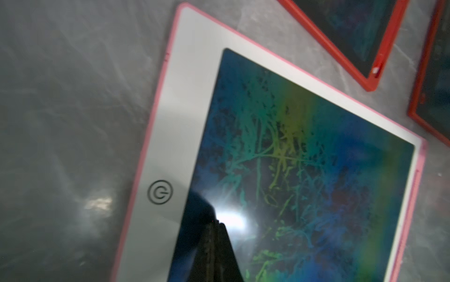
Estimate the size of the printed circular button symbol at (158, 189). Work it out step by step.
Actual span: about 1.3 cm
Endpoints: (155, 182), (165, 202)
Span in the image = sqrt((165 - 155)^2 + (202 - 182)^2) = 22 px
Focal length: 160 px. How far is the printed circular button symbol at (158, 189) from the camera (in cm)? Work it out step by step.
Distance = focal length * actual span / span in the image = 160 * 1.3 / 22 = 9.5 cm
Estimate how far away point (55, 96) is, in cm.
7.2
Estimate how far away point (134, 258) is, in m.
0.086
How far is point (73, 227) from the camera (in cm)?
7.7
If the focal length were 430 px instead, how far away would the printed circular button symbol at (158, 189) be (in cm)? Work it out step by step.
Distance = focal length * actual span / span in the image = 430 * 1.3 / 22 = 25.4 cm
